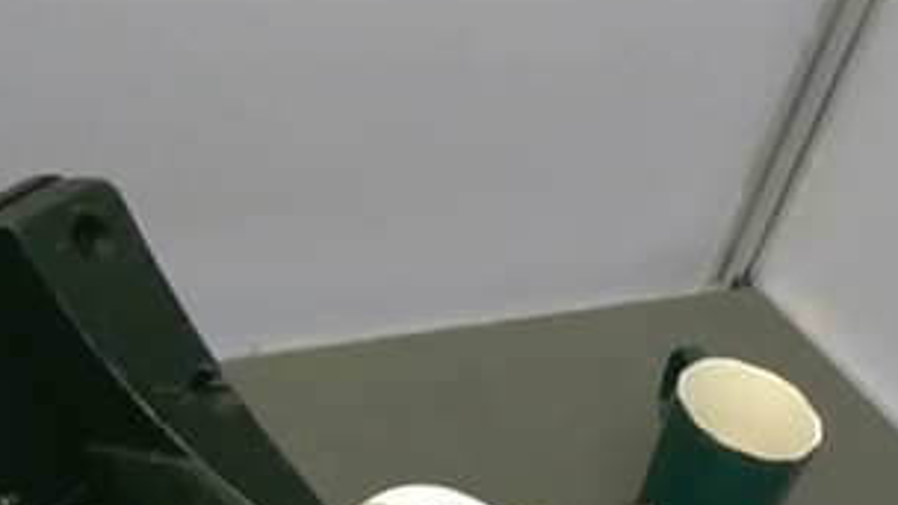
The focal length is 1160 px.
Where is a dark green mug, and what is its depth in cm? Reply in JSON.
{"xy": [739, 432], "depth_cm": 64.7}
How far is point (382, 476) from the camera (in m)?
0.676
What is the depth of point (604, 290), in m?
0.948
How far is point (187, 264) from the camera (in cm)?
71.1
